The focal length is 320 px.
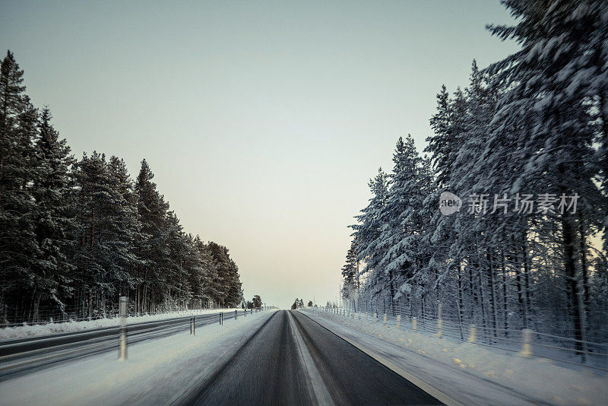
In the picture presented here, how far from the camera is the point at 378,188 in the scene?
33688 mm

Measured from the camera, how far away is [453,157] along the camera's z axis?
18531 millimetres

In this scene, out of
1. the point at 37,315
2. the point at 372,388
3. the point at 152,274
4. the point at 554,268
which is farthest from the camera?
the point at 152,274

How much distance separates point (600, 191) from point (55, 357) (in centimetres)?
1704

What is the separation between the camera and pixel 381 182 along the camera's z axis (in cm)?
3366

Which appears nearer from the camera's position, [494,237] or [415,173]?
[494,237]

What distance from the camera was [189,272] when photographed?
61.0 meters

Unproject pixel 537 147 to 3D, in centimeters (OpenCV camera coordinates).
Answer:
(765, -180, 1048)

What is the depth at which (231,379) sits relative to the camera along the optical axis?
577 centimetres

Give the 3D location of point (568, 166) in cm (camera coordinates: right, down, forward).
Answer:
(855, -117, 1037)

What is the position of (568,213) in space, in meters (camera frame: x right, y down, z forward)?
(8.48, 0.33, 10.26)

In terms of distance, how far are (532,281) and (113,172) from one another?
3701 centimetres

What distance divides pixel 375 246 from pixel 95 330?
21757mm

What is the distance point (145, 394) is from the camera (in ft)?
15.8

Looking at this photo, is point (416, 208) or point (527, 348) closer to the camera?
point (527, 348)

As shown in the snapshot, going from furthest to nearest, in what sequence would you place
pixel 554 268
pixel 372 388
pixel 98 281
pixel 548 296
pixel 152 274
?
pixel 152 274 > pixel 98 281 > pixel 548 296 > pixel 554 268 > pixel 372 388

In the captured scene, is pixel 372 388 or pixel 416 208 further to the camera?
pixel 416 208

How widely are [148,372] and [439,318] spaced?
12.1 meters

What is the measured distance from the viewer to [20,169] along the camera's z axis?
1989 cm

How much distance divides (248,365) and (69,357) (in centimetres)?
534

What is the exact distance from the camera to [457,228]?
586 inches

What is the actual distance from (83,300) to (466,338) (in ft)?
105

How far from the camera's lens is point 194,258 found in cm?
5775
